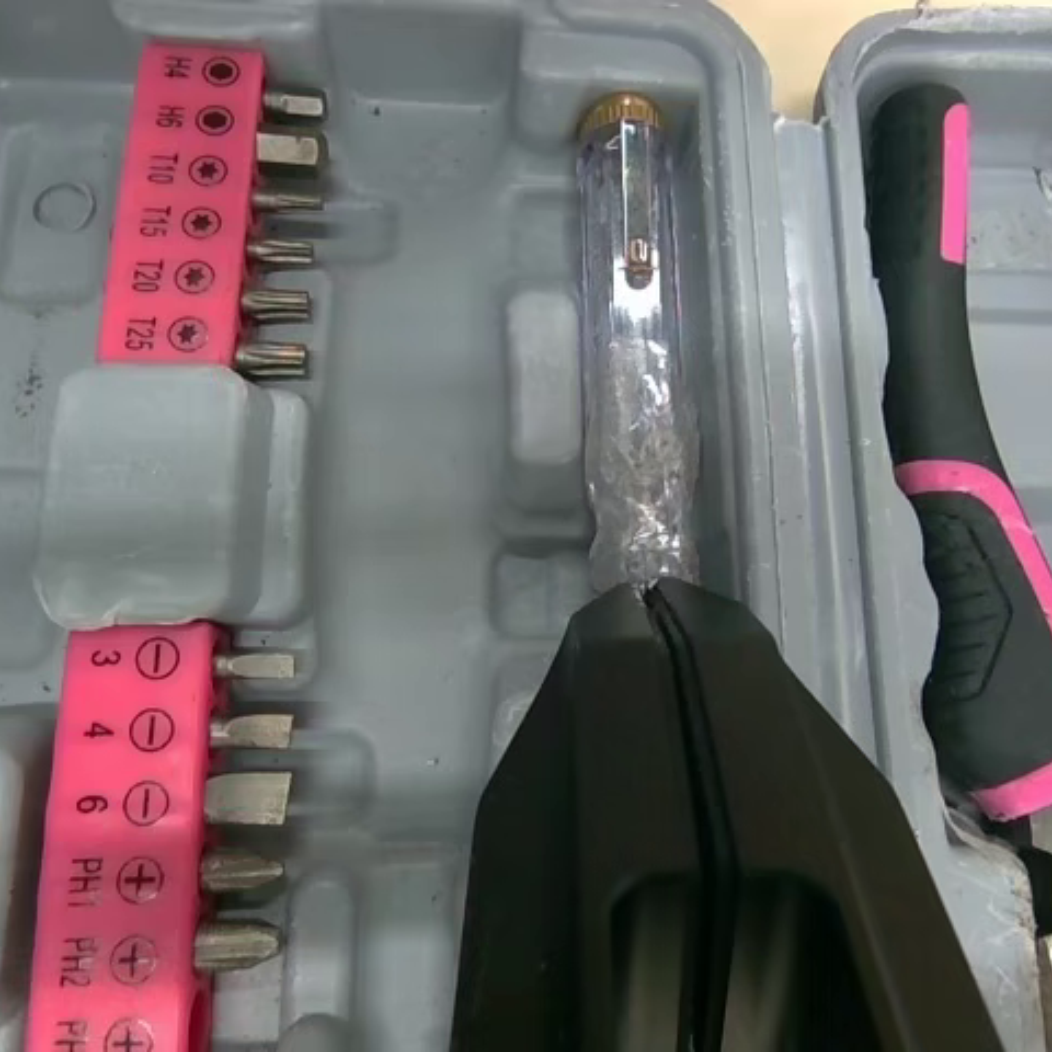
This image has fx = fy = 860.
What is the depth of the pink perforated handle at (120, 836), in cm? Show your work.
True size ≈ 1.7 cm
Edge pixels: (44, 834), (202, 840)
Size in the image = √((202 − 44)² + (840 − 834)²) = 158 px
Distance from the camera = focal length × true size / size in the image = 860 × 1.7 / 158 = 9.3 cm
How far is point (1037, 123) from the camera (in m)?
0.134
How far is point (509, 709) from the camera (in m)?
0.108
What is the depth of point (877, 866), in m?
0.060
